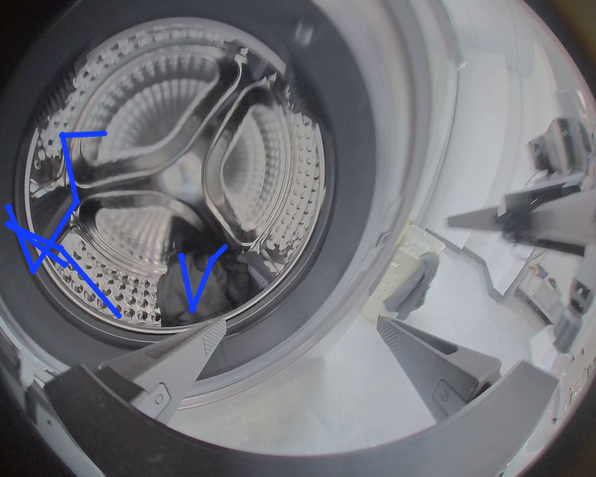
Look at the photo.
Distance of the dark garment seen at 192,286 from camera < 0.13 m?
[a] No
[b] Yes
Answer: [a] No
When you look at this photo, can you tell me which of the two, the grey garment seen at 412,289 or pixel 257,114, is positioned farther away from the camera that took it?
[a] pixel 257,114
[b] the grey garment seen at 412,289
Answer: [b] the grey garment seen at 412,289
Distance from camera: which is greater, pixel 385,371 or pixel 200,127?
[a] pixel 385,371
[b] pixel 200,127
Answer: [a] pixel 385,371
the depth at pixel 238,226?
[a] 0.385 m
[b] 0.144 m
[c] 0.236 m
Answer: [a] 0.385 m
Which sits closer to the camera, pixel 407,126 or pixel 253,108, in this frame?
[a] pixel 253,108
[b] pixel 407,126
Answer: [b] pixel 407,126
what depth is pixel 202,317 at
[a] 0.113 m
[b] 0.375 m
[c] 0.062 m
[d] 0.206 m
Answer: [d] 0.206 m
